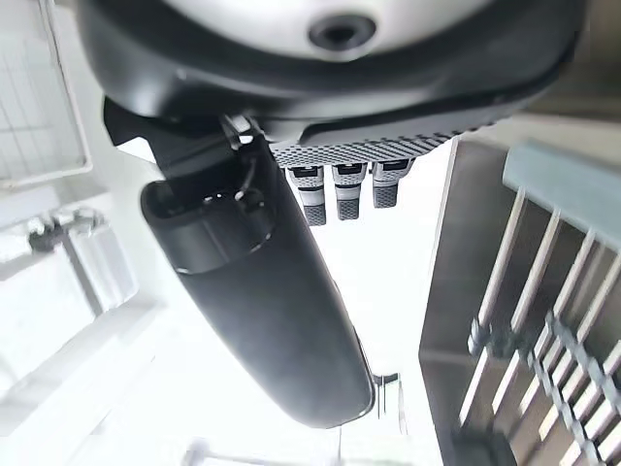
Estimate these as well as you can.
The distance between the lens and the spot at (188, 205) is 6 centimeters.
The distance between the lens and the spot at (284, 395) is 8 centimeters.
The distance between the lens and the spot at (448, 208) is 37 centimeters.
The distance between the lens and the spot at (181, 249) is 6 centimeters.
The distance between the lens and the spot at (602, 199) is 13 centimeters.
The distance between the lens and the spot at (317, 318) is 7 centimeters.
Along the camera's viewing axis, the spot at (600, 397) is 21 centimeters out.
